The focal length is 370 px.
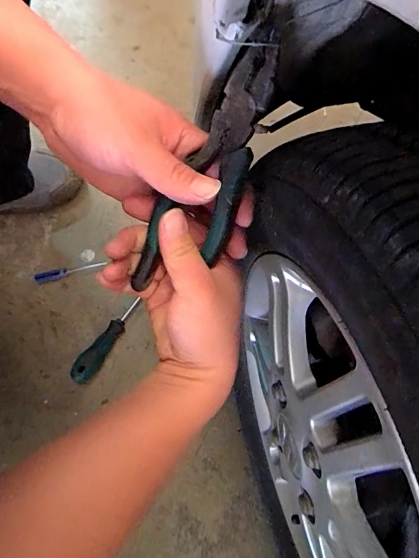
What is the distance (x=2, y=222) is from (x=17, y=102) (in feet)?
1.505

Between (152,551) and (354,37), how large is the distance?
2.203 feet

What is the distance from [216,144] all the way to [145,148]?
0.049 meters

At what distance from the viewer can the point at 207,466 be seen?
58.2 centimetres

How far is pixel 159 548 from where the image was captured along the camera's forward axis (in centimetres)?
54.1

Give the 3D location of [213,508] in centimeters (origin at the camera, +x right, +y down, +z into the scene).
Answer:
(0.6, 35.1, 56.6)

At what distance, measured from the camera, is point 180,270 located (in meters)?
0.263

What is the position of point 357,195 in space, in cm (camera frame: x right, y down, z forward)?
(7.1, -4.0, 17.9)

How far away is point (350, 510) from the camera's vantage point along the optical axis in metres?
0.265

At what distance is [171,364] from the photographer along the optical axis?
0.291 meters

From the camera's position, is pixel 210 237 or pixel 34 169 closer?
pixel 210 237

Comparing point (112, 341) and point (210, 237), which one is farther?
point (112, 341)

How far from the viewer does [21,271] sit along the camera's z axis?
0.639 meters

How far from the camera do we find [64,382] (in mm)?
595

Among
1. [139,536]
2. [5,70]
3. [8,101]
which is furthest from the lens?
[139,536]

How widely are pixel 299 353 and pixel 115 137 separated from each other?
0.724ft

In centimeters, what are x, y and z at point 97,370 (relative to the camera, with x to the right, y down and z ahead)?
(-18.4, 15.0, 60.8)

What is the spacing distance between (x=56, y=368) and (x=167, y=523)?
0.957ft

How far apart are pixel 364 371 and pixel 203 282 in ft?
0.383

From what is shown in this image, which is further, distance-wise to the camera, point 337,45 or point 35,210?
point 35,210

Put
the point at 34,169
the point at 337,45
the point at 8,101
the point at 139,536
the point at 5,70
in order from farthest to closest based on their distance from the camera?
the point at 34,169, the point at 139,536, the point at 337,45, the point at 8,101, the point at 5,70

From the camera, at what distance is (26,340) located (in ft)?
2.014

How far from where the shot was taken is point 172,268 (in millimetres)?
265
